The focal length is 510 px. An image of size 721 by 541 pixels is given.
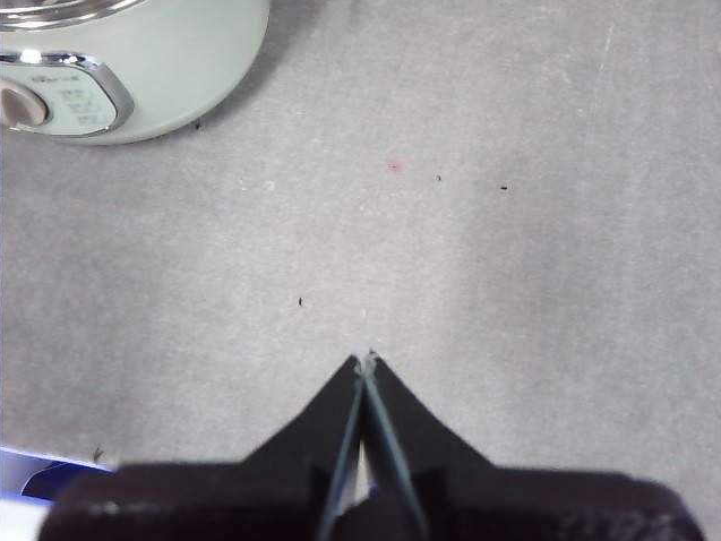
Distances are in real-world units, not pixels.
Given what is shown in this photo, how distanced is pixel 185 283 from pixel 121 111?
0.398 feet

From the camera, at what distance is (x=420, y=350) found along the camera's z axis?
1.207 ft

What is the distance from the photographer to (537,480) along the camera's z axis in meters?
0.057

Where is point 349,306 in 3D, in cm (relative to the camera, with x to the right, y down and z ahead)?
(-0.8, 2.6, 37.4)

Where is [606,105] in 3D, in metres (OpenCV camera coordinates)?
(0.211, -0.142, 0.437)

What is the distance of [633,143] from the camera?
428 mm

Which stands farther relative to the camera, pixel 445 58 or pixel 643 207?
pixel 445 58

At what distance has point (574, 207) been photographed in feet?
1.337

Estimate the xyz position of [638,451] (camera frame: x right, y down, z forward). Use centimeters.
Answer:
(19.5, 12.7, 35.7)

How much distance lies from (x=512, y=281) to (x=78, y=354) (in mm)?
313

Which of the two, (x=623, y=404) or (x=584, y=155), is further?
(x=584, y=155)

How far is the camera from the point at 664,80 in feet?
1.471

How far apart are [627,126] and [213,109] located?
0.346 meters

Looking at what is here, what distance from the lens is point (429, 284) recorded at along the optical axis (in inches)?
15.04

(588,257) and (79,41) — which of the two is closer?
(79,41)

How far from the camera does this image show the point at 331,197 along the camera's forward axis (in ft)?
1.305

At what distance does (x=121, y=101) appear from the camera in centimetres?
32.4

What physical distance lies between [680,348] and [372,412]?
36.4cm

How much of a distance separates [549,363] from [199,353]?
0.250 metres

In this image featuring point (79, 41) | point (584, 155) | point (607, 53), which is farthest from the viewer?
point (607, 53)

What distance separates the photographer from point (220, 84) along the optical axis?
372 mm

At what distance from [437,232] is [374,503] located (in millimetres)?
305

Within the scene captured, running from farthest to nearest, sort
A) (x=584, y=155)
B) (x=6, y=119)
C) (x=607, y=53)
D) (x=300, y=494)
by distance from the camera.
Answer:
(x=607, y=53) > (x=584, y=155) > (x=6, y=119) > (x=300, y=494)
